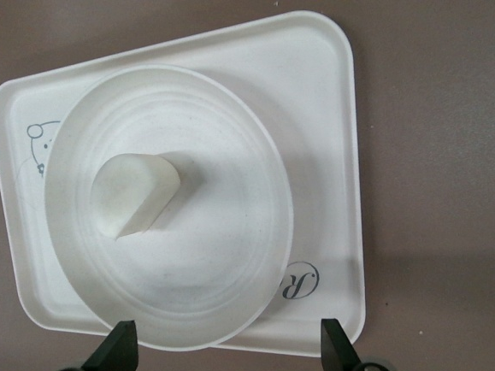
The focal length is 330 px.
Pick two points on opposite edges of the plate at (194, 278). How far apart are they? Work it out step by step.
Real size ≈ 19.5 cm
Opposite edges: (104, 79), (232, 335)
Size in pixels = √((232 − 104)² + (335 − 79)²) = 286 px
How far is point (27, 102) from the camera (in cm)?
28.4
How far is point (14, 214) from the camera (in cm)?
30.3
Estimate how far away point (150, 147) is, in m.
0.246
